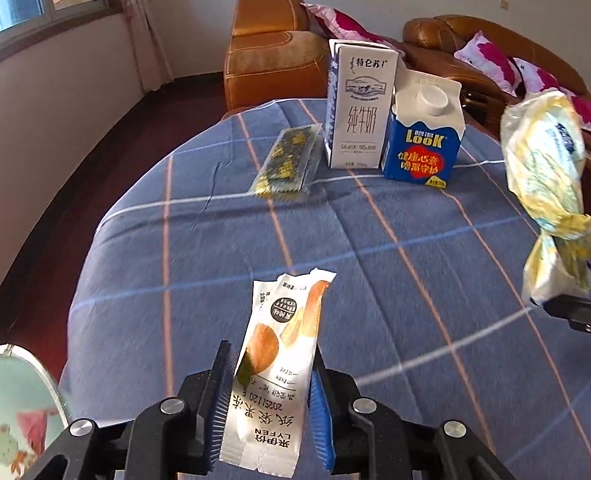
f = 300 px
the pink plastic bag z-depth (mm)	Not in frame.
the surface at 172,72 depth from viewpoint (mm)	2083
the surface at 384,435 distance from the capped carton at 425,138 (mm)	268
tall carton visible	Yes.
